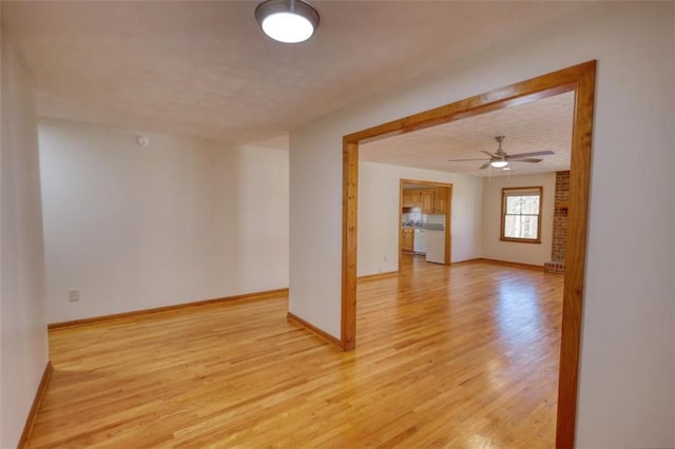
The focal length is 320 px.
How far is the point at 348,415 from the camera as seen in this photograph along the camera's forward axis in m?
2.16

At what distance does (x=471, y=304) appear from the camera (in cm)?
478

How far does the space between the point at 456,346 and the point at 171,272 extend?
372 cm

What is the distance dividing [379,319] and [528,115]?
287cm

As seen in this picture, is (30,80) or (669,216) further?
(30,80)

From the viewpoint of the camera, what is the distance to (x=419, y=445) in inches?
74.6

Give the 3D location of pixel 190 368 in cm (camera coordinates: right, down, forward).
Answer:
(-130, 128, 280)

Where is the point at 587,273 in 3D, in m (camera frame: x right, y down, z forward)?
(1.20, 0.24, 1.52)

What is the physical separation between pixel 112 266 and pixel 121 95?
223cm

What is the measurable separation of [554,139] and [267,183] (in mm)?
4162

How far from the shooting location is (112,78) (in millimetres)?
2396

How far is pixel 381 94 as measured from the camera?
269 centimetres

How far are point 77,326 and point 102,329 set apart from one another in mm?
352

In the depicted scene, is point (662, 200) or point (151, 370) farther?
point (151, 370)

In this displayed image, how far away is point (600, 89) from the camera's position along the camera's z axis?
146cm

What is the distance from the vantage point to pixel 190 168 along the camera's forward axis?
4.45m

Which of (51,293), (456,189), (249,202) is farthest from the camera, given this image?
(456,189)

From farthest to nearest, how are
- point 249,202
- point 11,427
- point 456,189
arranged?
point 456,189
point 249,202
point 11,427

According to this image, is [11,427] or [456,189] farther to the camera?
[456,189]

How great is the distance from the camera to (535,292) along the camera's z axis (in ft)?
18.1

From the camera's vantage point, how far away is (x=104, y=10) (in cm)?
157

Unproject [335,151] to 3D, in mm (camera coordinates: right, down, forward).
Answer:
(-16, -759, 3271)

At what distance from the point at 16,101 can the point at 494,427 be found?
3.72m
